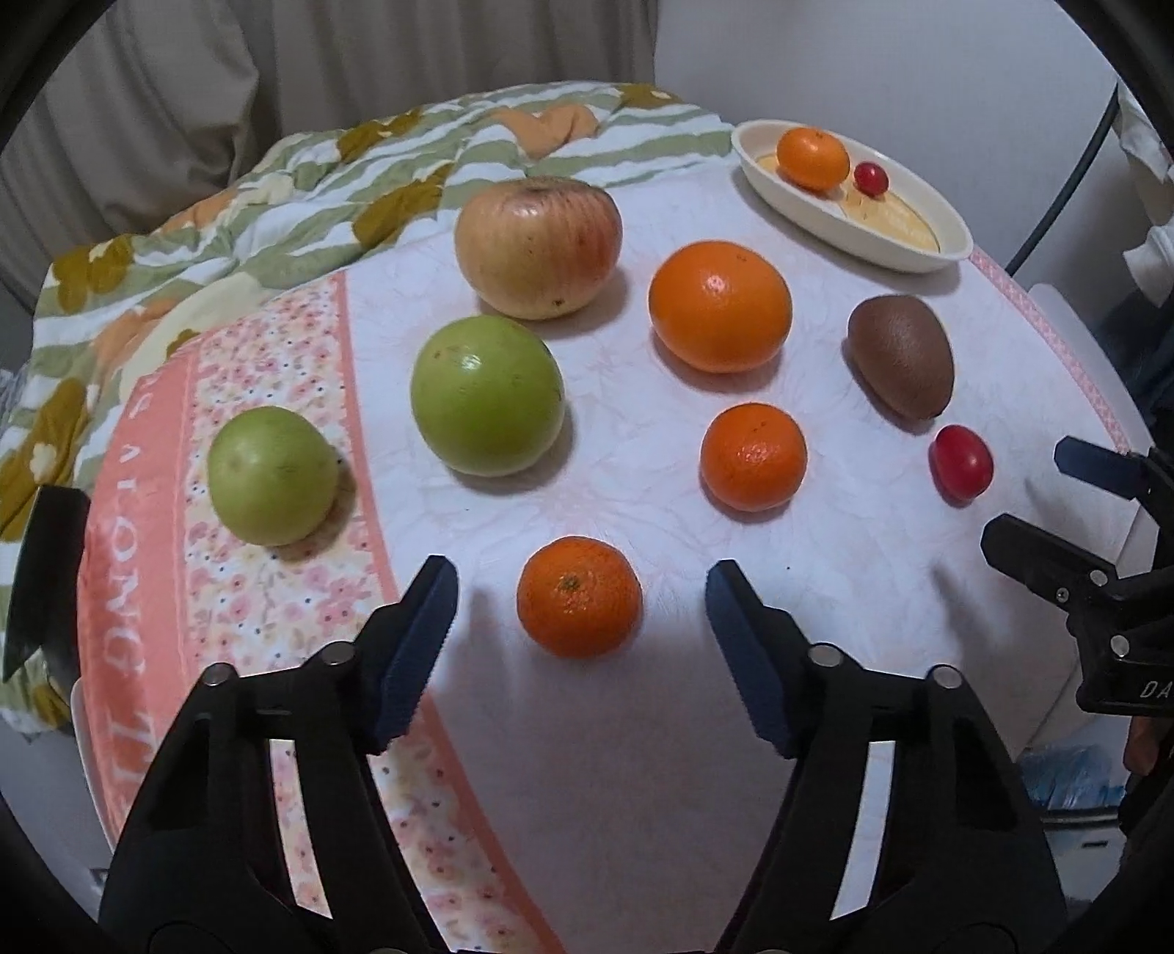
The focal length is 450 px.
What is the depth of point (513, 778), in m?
0.112
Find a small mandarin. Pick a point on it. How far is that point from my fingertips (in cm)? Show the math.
Where the fingertips would meet: at (583, 567), depth: about 13.1 cm
Small mandarin: at (580, 595), depth: about 11.5 cm
Ahead = object depth - fingertip depth = 11.5 - 13.1 = -1.6 cm
Right of the fingertips: about -0.1 cm
Down from the fingertips: about 0.4 cm
Straight-line distance = sqrt(ahead^2 + right^2 + down^2) = sqrt((-1.6)^2 + (-0.1)^2 + 0.4^2) = 1.7 cm
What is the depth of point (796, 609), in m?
0.137
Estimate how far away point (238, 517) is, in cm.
12.0
